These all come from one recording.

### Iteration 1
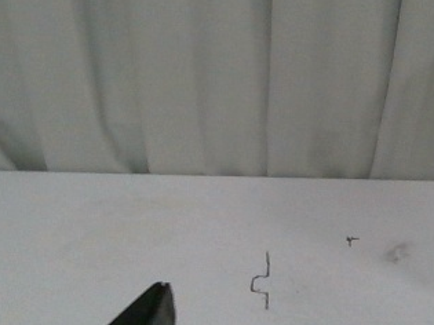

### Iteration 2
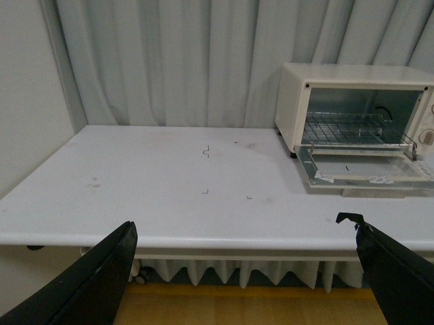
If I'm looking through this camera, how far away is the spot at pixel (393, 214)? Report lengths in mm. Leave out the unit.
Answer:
508
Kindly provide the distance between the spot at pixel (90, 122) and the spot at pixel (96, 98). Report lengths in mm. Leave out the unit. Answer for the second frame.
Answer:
83
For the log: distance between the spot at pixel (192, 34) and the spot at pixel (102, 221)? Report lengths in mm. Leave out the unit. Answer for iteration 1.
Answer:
199
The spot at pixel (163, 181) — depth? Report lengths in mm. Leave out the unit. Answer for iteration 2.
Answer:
582
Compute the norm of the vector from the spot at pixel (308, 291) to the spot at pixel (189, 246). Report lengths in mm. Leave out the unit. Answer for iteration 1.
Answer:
121
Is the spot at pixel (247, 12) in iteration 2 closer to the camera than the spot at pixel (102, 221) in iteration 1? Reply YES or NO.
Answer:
NO
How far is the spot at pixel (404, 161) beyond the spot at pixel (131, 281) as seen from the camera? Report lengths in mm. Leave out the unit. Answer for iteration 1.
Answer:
78
